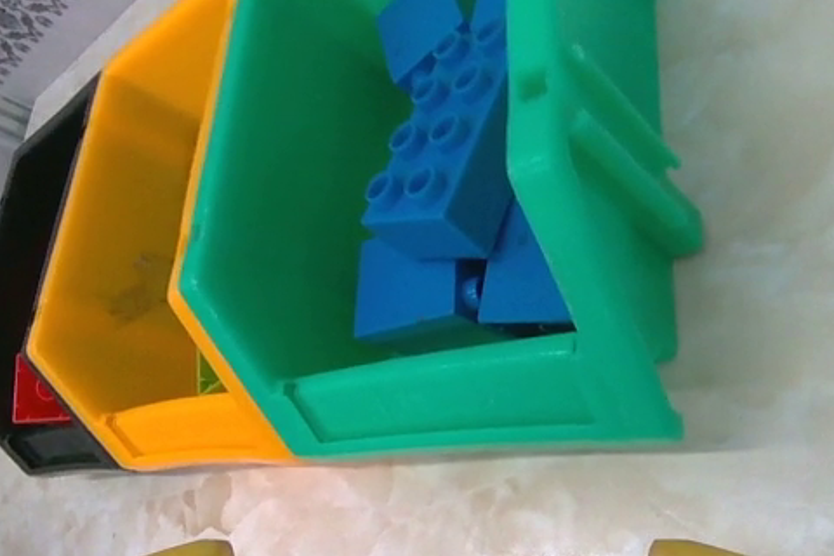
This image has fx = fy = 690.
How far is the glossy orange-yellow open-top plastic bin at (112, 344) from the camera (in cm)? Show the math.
Physical span: about 18.1 cm
Edges: (125, 47), (166, 465)
Apparent span = sqrt((166 - 125)^2 + (465 - 47)^2) = 420 px
Distance = focal length * physical span / apparent span = 690 * 18.1 / 420 = 29.7 cm
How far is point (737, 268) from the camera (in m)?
0.17
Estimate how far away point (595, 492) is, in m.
0.18
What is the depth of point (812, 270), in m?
0.16
